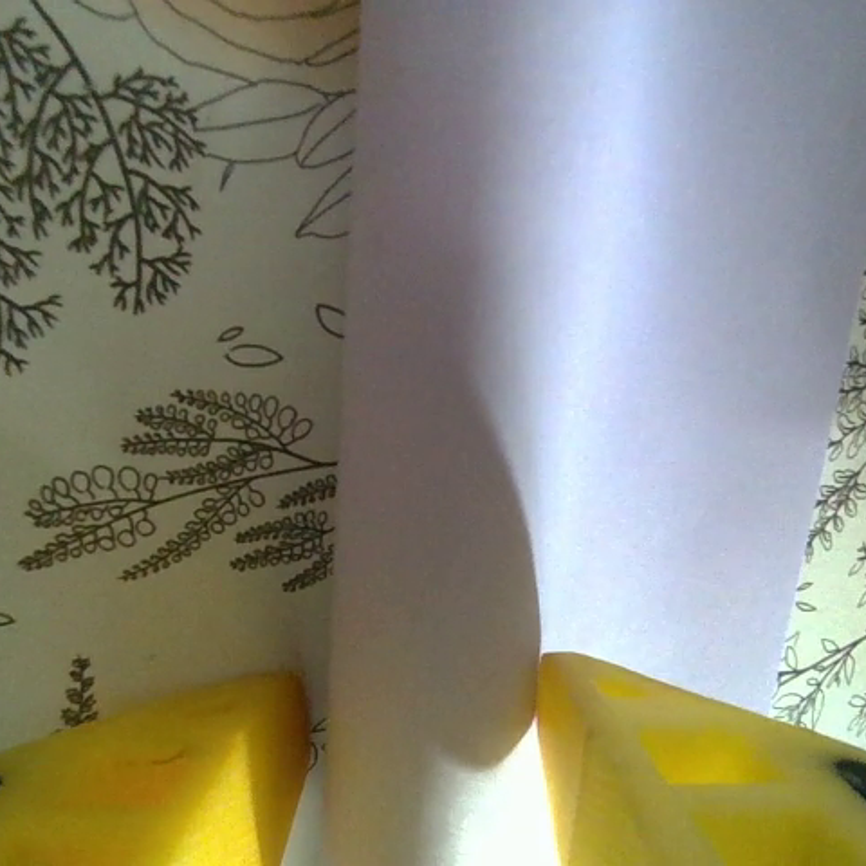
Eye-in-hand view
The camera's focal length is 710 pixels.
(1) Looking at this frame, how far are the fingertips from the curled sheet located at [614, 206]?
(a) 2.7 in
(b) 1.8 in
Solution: (a) 2.7 in
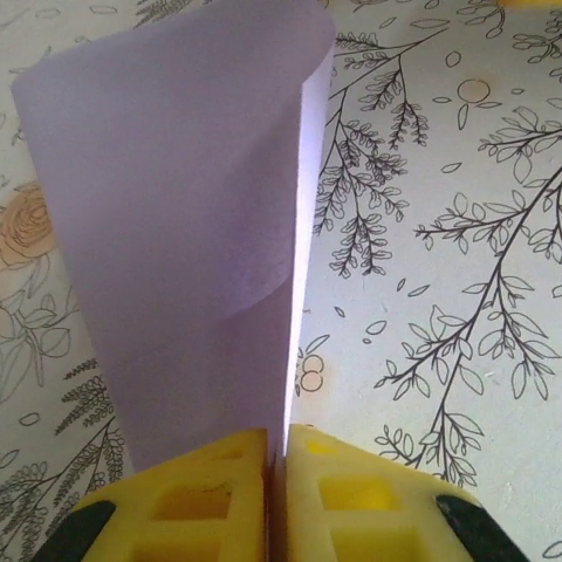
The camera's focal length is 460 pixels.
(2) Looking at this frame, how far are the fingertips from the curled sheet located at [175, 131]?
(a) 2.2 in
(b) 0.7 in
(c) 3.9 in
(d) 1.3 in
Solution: (c) 3.9 in
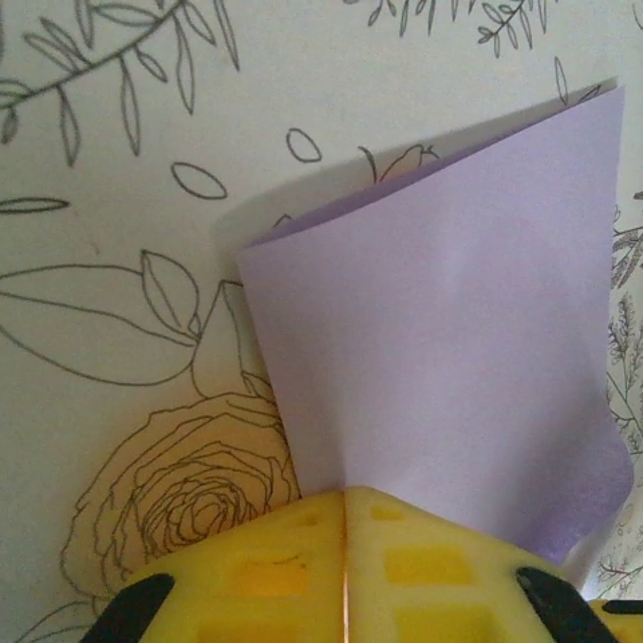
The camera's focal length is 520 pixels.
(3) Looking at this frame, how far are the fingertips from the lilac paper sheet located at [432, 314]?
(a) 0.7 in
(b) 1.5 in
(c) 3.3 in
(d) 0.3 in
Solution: (b) 1.5 in
